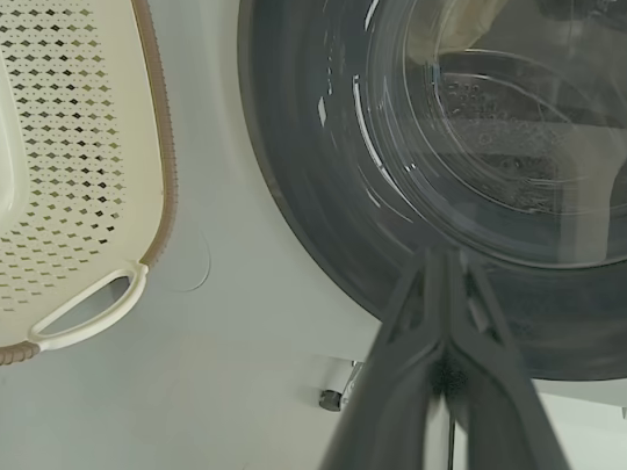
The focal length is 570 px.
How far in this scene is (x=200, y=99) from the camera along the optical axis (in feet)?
1.648

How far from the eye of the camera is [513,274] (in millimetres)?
452

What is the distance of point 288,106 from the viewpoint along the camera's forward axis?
1.451 feet

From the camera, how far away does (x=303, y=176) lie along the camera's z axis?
0.470 meters
